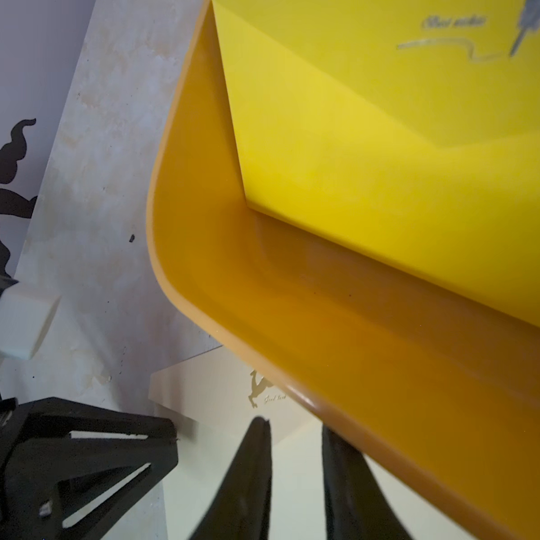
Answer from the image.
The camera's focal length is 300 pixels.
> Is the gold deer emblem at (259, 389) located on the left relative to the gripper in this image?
yes
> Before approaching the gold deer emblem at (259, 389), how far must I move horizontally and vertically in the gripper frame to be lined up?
left: 23 mm, down: 57 mm
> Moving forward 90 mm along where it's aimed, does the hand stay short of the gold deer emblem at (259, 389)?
no
